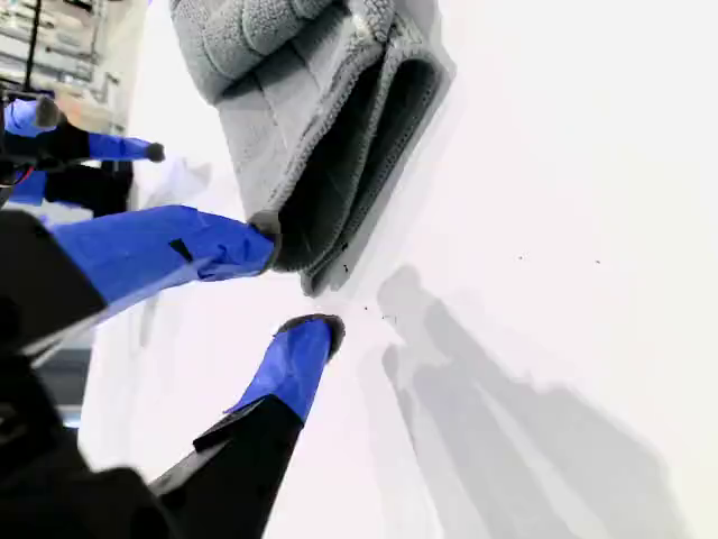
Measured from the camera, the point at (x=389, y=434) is 6 in away.
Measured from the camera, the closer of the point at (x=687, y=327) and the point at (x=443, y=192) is the point at (x=687, y=327).
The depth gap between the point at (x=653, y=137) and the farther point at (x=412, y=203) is 2 in.
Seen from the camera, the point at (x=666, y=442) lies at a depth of 3 in.
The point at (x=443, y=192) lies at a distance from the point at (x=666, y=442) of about 3 in.
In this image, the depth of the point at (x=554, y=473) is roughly 4 in.
